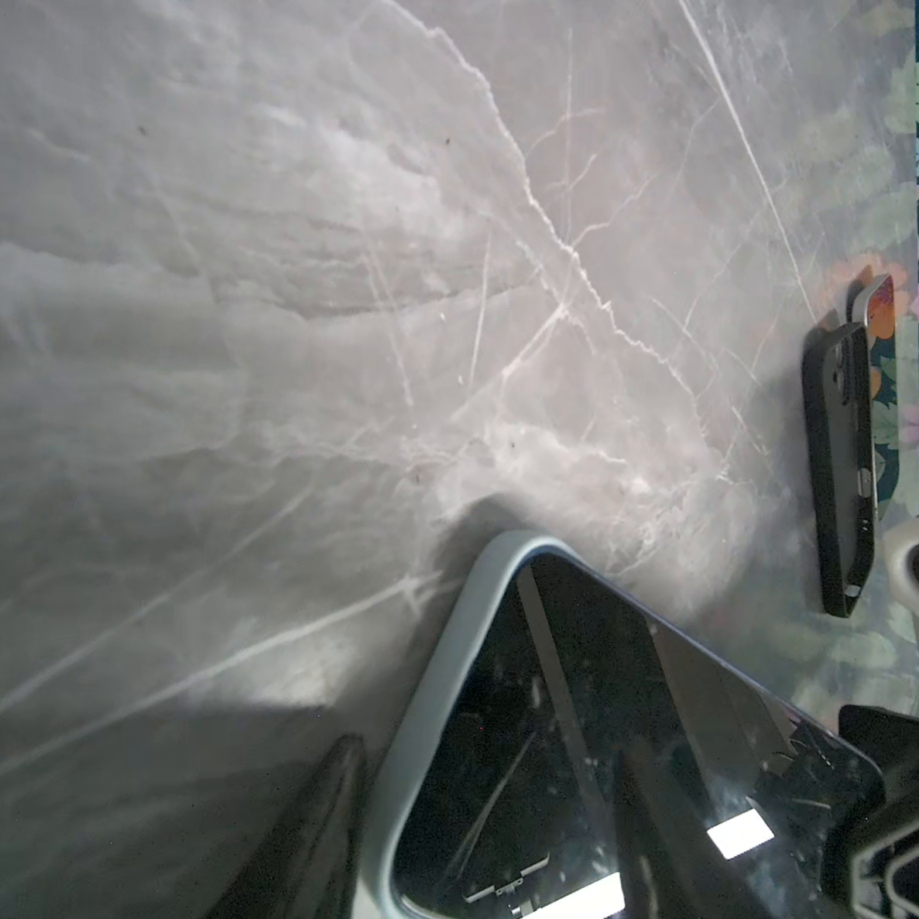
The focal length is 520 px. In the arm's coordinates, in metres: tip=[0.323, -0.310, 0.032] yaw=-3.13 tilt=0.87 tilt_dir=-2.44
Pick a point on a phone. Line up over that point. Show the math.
Phone: pixel (581, 679)
Going straight down, the gripper lands at: (466, 757)
Offset right in the image ~ 0.030 m
Offset up in the image ~ 0.008 m
Image right, in the arm's axes = (cos(yaw), sin(yaw)) = (cos(-3.13), sin(-3.13)) = (-1.000, -0.012)
Image up, in the arm's axes = (-sin(yaw), cos(yaw)) = (0.012, -1.000)
Move = offset right * image right + offset up * image up = 0.030 * (-1.000, -0.012) + 0.008 * (0.012, -1.000) = (-0.030, -0.008) m
Goal = tip + move = (0.323, -0.310) + (-0.030, -0.008) = (0.293, -0.318) m
Distance to move = sqrt((-0.030)**2 + (-0.008)**2) = 0.031 m
Lined up before moving (within 0.02 m)? 0.031 >= 0.02, so no
